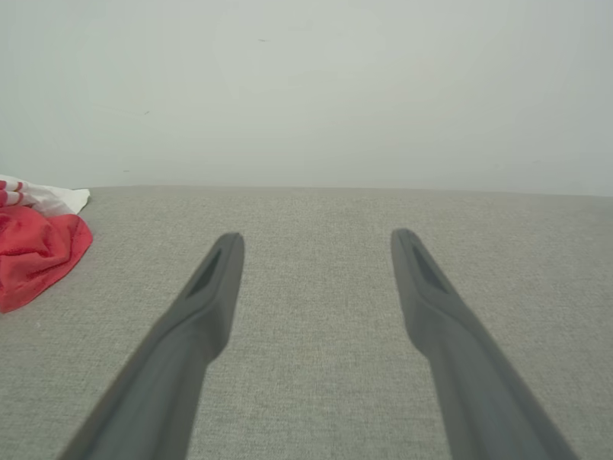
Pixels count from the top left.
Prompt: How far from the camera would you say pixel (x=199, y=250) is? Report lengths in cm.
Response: roughly 34.9 centimetres

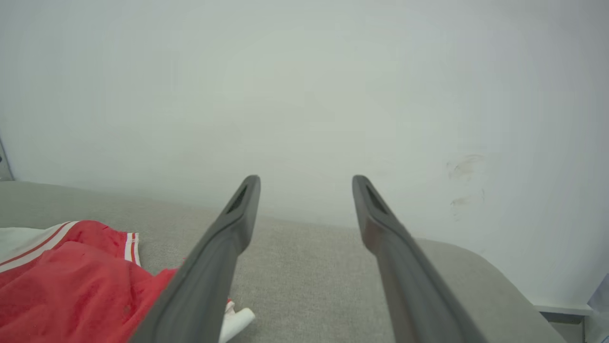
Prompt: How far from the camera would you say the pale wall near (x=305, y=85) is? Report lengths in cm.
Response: roughly 54.7 centimetres

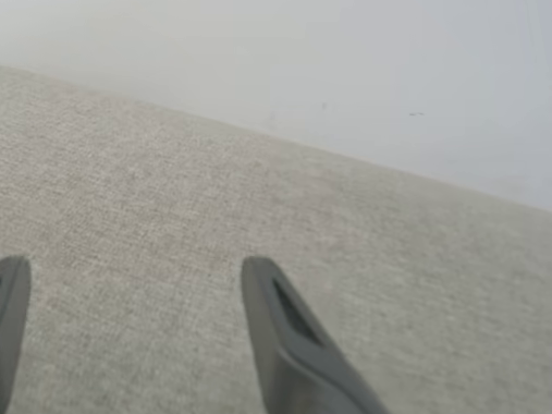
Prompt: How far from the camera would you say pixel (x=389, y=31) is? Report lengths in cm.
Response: roughly 45.4 centimetres

